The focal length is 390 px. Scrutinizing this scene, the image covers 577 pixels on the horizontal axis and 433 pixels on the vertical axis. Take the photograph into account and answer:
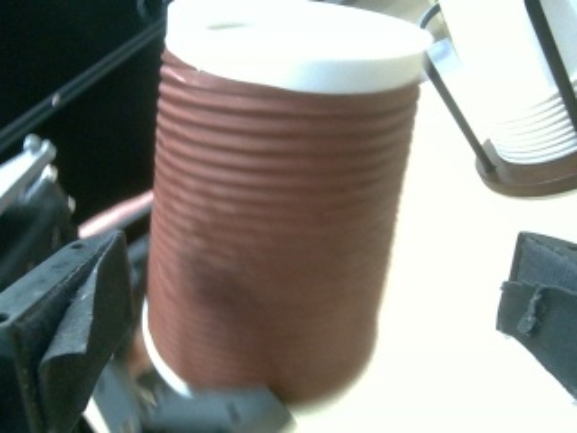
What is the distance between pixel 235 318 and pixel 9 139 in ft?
4.158

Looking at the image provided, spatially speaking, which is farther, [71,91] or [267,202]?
[71,91]

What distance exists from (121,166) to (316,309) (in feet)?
4.119

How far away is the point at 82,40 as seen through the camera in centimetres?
115.8

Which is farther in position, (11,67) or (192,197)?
(11,67)

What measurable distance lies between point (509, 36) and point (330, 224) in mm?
208

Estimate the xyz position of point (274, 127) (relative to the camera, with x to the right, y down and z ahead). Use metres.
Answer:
(-0.003, -0.019, 0.086)

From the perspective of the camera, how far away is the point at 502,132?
0.272m

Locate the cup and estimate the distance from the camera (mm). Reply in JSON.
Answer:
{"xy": [276, 224], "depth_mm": 94}

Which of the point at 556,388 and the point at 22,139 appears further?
the point at 22,139

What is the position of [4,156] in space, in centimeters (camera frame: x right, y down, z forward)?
(-80.0, -17.0, 107.7)

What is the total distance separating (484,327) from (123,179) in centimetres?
120.7

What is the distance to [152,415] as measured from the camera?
0.393 feet

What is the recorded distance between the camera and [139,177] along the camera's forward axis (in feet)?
4.116

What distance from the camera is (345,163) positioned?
92 mm

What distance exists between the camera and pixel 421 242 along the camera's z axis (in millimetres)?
302

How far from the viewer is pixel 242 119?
8.6 cm

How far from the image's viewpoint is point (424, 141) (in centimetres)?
41.5
